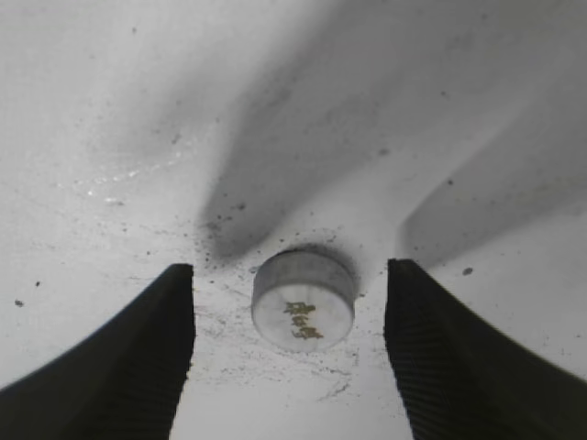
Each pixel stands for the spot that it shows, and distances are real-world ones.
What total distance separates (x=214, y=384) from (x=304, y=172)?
97mm

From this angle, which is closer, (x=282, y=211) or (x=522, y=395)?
(x=522, y=395)

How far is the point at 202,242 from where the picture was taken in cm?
12.8

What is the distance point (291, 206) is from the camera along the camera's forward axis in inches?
4.64

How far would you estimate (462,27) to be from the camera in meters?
0.089

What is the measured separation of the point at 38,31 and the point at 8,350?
4.78 inches

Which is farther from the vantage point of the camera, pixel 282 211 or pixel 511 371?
pixel 282 211

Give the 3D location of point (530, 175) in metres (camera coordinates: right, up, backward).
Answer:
(0.055, 0.006, -0.107)

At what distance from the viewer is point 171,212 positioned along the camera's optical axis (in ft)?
0.401

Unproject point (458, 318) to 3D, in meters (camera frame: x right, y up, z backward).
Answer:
(0.032, -0.023, -0.088)

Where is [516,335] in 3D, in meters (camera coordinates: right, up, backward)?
(0.067, -0.040, -0.138)

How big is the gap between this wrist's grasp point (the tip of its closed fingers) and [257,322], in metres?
0.015

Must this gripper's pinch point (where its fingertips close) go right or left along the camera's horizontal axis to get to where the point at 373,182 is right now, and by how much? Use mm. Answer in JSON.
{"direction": "right", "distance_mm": 21}

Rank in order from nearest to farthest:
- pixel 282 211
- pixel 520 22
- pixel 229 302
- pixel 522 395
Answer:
pixel 522 395 → pixel 520 22 → pixel 282 211 → pixel 229 302

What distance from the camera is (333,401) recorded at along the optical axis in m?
0.166

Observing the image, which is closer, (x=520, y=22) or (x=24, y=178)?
(x=520, y=22)

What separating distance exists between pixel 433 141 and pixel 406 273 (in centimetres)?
3.2

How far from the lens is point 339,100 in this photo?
3.94 inches

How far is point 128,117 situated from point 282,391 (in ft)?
0.367

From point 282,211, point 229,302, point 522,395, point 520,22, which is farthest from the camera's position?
point 229,302

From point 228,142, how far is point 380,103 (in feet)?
0.121

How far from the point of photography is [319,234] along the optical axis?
0.402ft

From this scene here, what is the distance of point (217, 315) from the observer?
0.145 meters

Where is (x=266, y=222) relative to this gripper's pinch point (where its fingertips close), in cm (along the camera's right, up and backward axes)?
(-0.7, 2.0, -0.1)

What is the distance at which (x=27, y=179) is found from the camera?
4.72 inches

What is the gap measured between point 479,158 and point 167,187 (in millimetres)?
78

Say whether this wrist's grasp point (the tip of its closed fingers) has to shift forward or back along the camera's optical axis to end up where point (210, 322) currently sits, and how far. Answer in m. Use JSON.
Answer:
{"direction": "forward", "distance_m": 0.025}
